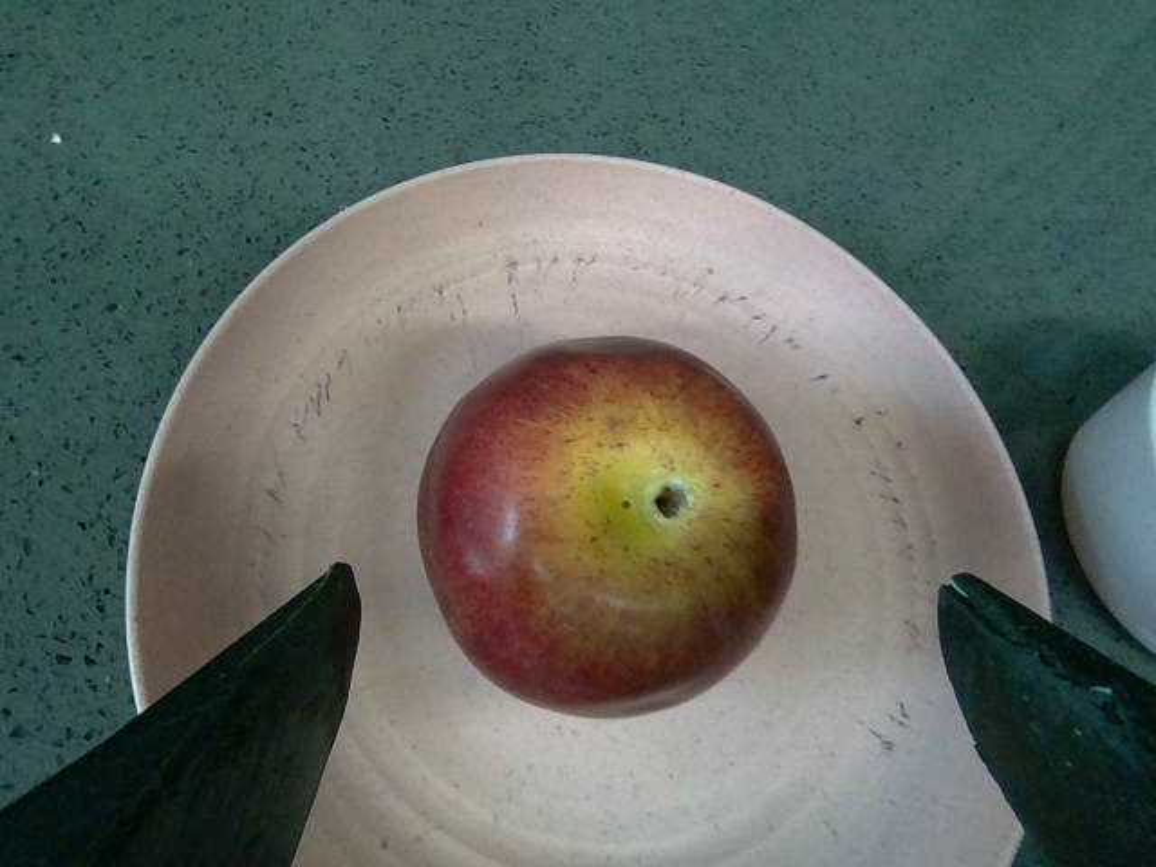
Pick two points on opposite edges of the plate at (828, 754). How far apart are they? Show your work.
True size ≈ 21.9 cm
Edge pixels: (136, 511), (1026, 511)
Size in the image = 1026 − 136 = 890 px
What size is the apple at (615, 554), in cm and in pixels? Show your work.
True size ≈ 7.0 cm
Edge pixels: (562, 341), (654, 709)
Size in the image = √((654 − 562)² + (709 − 341)²) = 379 px
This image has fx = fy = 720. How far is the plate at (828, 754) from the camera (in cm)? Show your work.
Distance from the camera = focal length × true size ÷ size in the image = 720 × 21.9 ÷ 890 = 17.7 cm
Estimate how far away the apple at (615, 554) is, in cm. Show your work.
Distance from the camera = focal length × true size ÷ size in the image = 720 × 7.0 ÷ 379 = 13.3 cm
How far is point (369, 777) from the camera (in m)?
0.157
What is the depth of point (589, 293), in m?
0.222
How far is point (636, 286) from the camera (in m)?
0.225
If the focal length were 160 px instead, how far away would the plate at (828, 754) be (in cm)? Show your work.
Distance from the camera = focal length × true size ÷ size in the image = 160 × 21.9 ÷ 890 = 3.9 cm
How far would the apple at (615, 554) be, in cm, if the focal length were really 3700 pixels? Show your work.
Distance from the camera = focal length × true size ÷ size in the image = 3700 × 7.0 ÷ 379 = 68.3 cm
